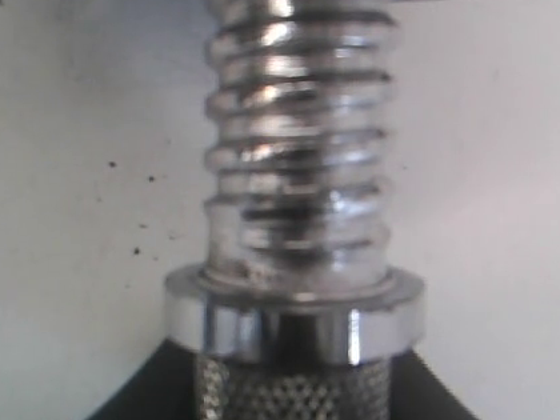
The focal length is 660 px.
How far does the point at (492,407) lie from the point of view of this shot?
0.158 metres
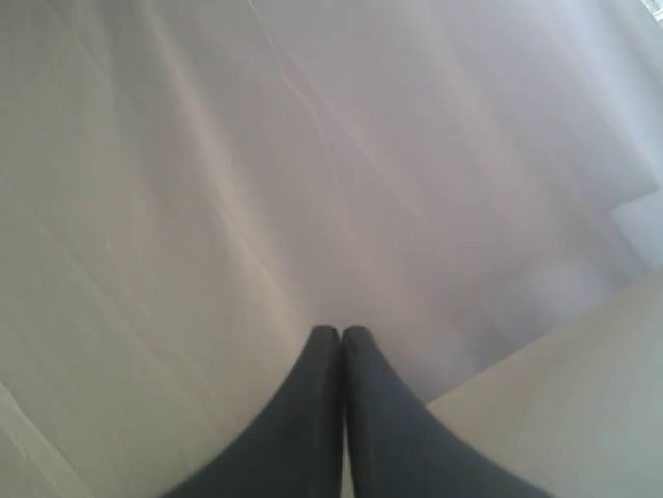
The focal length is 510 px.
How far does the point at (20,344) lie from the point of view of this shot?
0.835 metres
